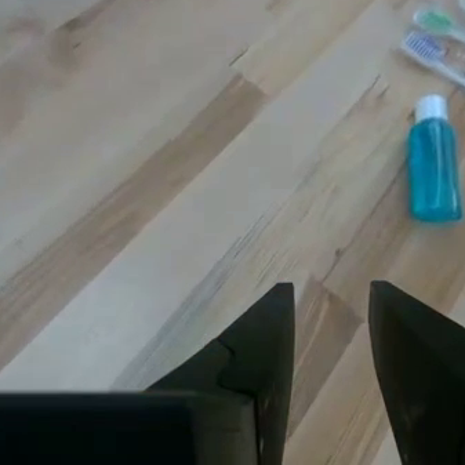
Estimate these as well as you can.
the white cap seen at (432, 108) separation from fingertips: 0.242 metres
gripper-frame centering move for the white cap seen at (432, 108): right 0.085 metres; up 0.023 metres
